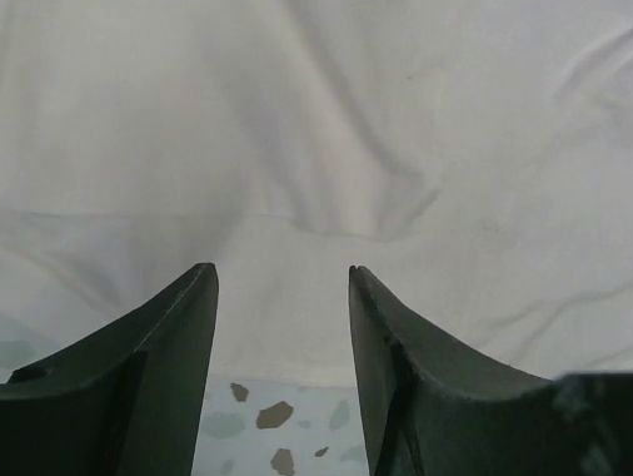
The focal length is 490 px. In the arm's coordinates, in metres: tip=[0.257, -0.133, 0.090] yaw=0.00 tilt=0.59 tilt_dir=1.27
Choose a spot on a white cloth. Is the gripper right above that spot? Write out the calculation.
White cloth: pixel (312, 77)
Spot straight below the gripper: (252, 197)
Offset right in the image ≈ 0.027 m
Offset up in the image ≈ 0.054 m
Image right, in the arm's axes = (cos(yaw), sin(yaw)) = (cos(0.00), sin(0.00)) = (1.000, 0.000)
Image up, in the arm's axes = (-sin(yaw), cos(yaw)) = (0.000, 1.000)
Move = offset right · image right + offset up · image up = 0.027 · (1.000, 0.000) + 0.054 · (0.000, 1.000) = (0.027, 0.054) m
New position = tip + move = (0.257, -0.133) + (0.027, 0.054) = (0.284, -0.079) m
Length of the move = √(0.027² + 0.054²) = 0.060 m
Lined up (within 0.02 m)? 0.060 ≥ 0.02, so no
